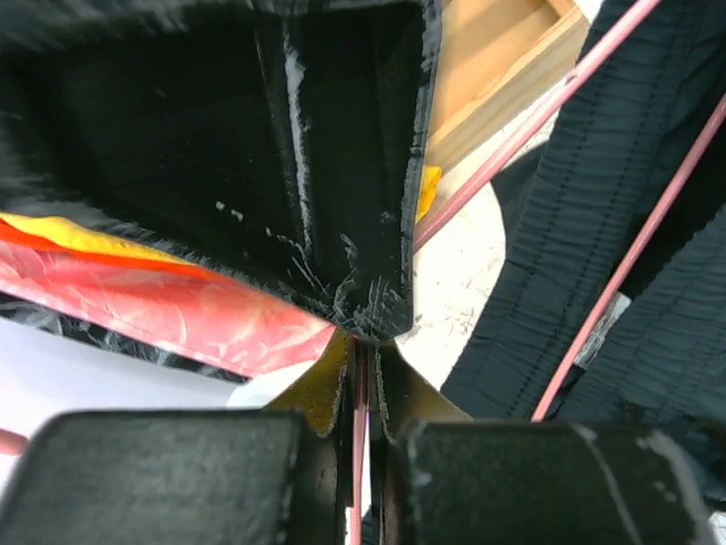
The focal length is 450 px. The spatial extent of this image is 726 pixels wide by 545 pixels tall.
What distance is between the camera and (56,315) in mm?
447

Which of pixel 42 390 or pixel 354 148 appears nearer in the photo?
pixel 354 148

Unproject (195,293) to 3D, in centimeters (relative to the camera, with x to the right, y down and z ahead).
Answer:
(-19.3, 2.1, 49.1)

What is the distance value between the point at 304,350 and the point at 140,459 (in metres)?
0.56

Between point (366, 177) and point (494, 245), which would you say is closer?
point (366, 177)

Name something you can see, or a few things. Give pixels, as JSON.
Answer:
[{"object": "thin hanger rod", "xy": [361, 414]}, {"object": "ribbed waistband", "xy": [590, 227]}]

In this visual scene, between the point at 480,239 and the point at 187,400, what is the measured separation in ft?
1.55

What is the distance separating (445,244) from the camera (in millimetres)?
534

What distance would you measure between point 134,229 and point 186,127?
0.02 meters

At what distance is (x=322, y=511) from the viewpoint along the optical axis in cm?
5.6

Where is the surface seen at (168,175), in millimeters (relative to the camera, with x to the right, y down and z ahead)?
(-30, -15, 67)

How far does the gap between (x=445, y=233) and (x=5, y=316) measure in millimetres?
467

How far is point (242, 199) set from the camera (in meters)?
0.07

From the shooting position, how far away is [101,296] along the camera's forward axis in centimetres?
42.4

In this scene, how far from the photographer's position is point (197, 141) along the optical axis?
6.7cm

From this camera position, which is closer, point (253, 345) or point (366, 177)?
point (366, 177)

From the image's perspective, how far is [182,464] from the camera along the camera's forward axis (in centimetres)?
3.1

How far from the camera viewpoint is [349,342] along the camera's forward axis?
117mm
